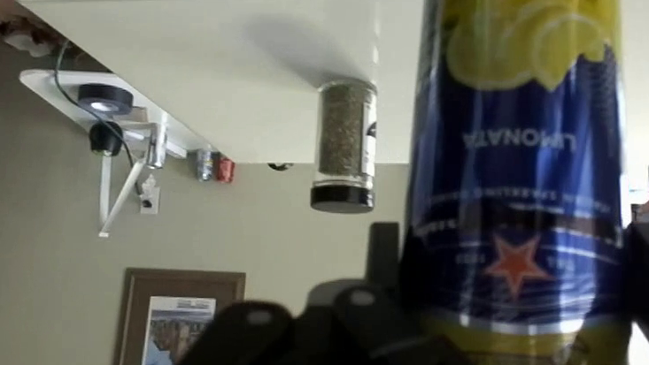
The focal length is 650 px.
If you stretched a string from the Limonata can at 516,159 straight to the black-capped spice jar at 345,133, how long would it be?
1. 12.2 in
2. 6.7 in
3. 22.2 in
1
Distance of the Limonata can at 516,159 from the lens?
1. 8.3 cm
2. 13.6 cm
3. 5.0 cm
2
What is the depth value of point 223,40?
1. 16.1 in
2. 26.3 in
1
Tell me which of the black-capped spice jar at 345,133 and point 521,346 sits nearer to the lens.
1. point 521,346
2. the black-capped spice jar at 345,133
1
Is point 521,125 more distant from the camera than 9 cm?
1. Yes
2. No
1
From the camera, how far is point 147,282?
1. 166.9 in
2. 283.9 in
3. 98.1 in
3
